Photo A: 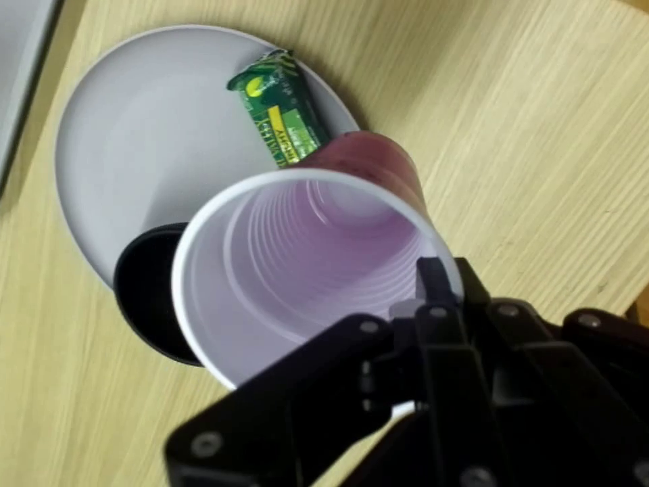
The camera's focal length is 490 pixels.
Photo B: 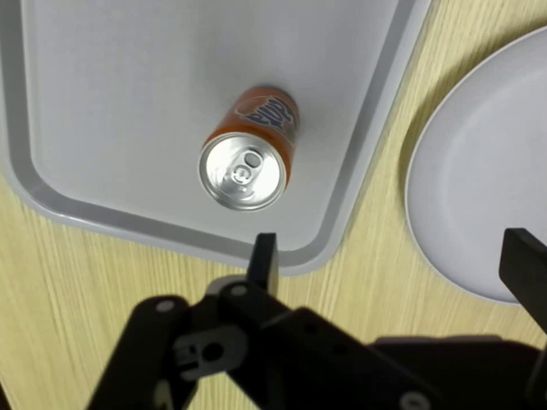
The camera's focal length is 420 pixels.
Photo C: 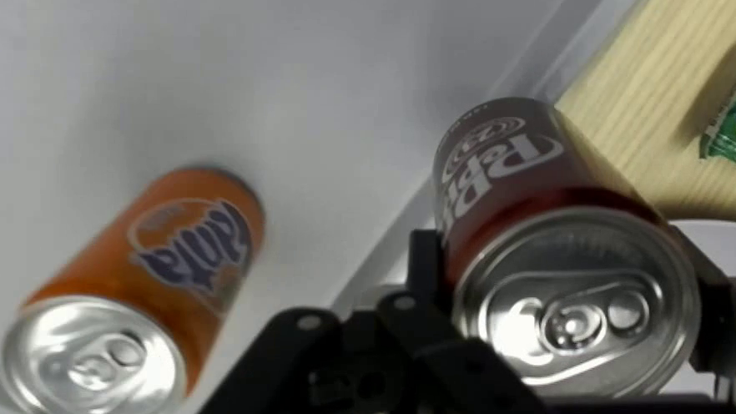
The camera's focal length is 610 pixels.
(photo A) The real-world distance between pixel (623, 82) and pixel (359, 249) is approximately 222 millimetres.
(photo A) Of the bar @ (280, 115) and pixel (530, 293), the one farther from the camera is pixel (530, 293).
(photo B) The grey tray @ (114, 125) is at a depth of 366 millimetres.
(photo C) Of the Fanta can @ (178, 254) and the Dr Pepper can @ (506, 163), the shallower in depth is the Dr Pepper can.
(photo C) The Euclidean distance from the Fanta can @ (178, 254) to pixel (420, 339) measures 126 millimetres.
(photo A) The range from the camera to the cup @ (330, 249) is 239 millimetres.
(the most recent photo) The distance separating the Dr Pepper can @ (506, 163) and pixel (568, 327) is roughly 46 millimetres.
